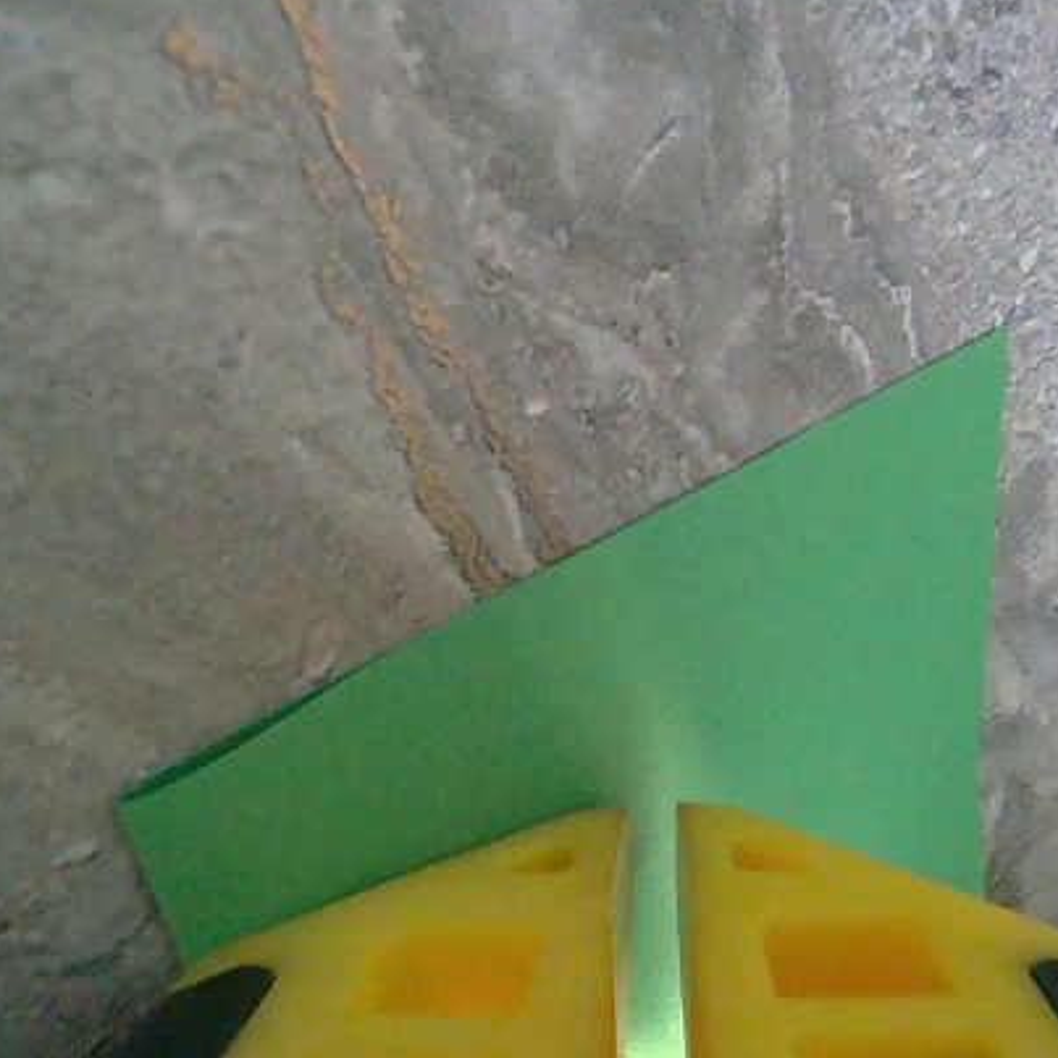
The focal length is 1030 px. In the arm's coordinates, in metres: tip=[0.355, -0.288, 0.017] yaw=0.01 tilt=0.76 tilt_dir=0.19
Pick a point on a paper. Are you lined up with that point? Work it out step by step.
Paper: at (775, 631)
Spot straight below the gripper: (626, 848)
Gap right in the picture ≈ 0.019 m
Gap up in the picture ≈ 0.016 m
Picture right, in the arm's axes = (cos(yaw), sin(yaw)) = (cos(0.01), sin(0.01)) = (1.000, 0.010)
Picture up, in the arm's axes = (-sin(yaw), cos(yaw)) = (-0.010, 1.000)
Move = gap right * picture right + gap up * picture up = 0.019 * (1.000, 0.010) + 0.016 * (-0.010, 1.000) = (0.019, 0.016) m
Goal = tip + move = (0.355, -0.288) + (0.019, 0.016) = (0.374, -0.272) m
Distance to move = sqrt(0.019^2 + 0.016^2) = 0.025 m
Lined up (within 0.02 m)? 0.025 >= 0.02, so no
